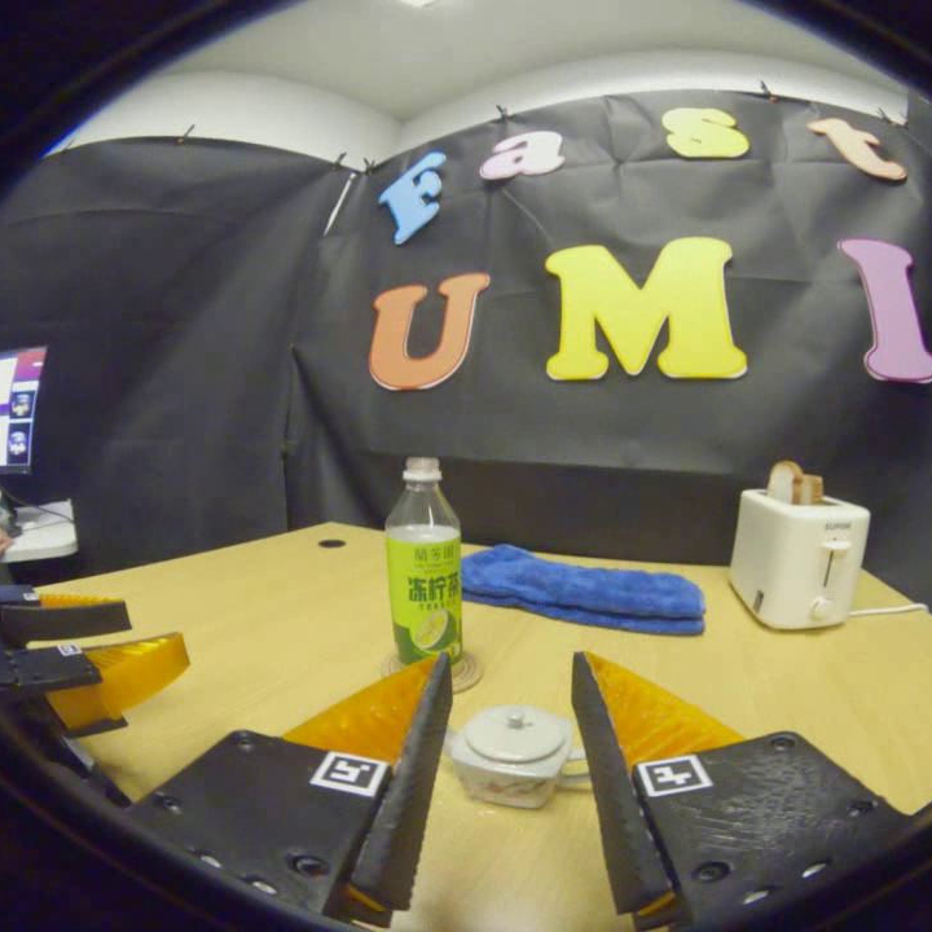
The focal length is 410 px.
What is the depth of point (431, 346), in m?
0.892
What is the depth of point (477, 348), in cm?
84.0
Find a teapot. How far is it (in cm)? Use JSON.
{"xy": [515, 751], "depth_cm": 16.5}
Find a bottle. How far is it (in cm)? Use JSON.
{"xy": [425, 570], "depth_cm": 30.0}
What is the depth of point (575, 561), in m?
0.730
